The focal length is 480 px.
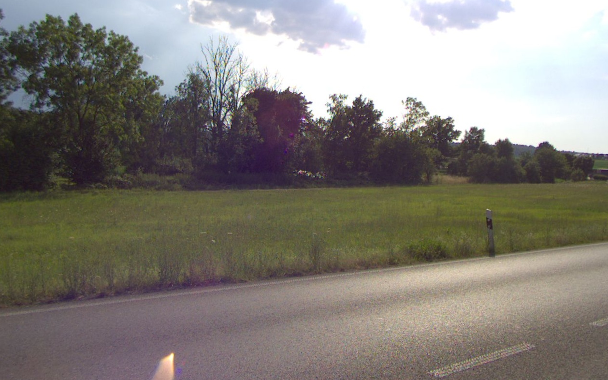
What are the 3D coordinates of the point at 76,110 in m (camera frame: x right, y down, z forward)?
(-18.81, -6.33, 37.94)

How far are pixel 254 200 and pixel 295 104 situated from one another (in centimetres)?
3571

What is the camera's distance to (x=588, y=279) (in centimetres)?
820

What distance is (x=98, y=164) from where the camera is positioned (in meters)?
39.6

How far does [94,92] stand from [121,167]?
1401 centimetres

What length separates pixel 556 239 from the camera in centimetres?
1420

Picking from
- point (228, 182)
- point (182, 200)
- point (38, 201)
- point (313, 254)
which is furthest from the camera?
point (228, 182)

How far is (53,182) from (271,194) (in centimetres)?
1782

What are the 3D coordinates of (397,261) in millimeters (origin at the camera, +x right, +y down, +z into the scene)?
(1830, 1358, 9601)

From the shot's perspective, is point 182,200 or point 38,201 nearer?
point 38,201

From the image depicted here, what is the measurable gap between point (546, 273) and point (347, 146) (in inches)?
2480

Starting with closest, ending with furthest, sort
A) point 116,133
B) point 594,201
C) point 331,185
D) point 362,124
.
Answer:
point 594,201
point 116,133
point 331,185
point 362,124

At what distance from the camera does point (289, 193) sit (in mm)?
36697

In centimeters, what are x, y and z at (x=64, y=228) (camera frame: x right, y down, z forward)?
(-757, 117, 1450)

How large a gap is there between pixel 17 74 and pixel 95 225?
79.1 ft

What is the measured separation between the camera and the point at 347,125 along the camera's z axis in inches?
2935

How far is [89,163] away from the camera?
41099 millimetres

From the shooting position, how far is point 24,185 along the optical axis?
33234mm

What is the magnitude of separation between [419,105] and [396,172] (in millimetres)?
12163

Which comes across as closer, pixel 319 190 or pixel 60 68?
pixel 60 68

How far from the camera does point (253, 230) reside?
1610 centimetres

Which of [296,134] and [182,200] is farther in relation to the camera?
[296,134]

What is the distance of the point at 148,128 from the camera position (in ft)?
160
